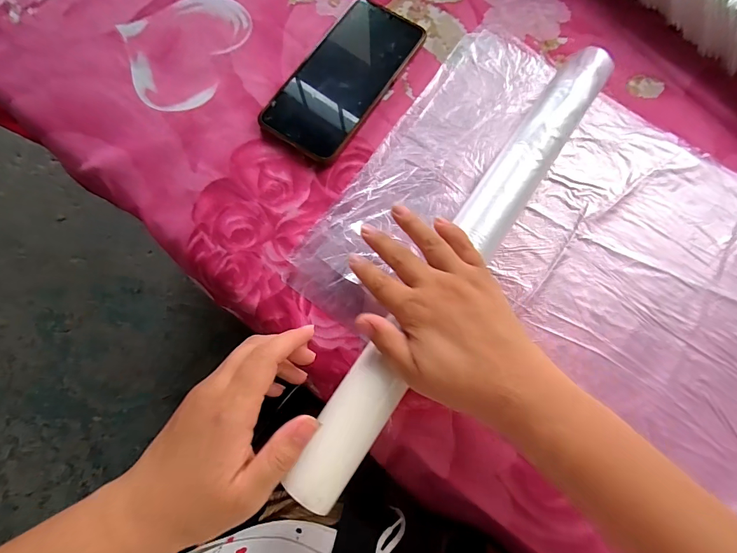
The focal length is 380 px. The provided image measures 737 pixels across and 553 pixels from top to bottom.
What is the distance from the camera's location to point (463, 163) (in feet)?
1.042

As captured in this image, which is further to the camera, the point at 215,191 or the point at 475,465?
the point at 215,191

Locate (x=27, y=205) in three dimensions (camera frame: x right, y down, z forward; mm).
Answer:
(-792, -165, 881)

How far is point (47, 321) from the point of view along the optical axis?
85.2 centimetres

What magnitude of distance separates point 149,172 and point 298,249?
14.2cm

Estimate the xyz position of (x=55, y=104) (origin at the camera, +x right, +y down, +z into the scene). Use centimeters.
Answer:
(-27.3, -15.0, 32.9)

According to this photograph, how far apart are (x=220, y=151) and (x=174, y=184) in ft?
0.152

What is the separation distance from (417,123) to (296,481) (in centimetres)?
28.7

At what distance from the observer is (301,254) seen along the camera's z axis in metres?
0.303

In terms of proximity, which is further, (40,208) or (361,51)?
(40,208)

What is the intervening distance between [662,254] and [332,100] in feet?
0.997

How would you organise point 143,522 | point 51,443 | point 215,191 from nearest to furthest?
point 143,522, point 215,191, point 51,443

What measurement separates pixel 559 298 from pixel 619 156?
145 millimetres

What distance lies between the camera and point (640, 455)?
0.660 ft

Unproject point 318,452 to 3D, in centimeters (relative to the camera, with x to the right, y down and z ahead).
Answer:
(-3.1, 10.9, 23.9)

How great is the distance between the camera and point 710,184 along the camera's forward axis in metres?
0.323

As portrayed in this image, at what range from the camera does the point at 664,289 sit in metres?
0.306

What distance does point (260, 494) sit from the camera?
0.655 ft

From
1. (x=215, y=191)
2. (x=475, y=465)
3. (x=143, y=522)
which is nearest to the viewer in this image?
(x=143, y=522)

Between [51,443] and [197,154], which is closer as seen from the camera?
[197,154]

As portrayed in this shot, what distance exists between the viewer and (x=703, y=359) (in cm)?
29.3

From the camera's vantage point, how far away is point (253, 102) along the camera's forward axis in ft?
1.079

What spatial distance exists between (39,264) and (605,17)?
3.726 feet
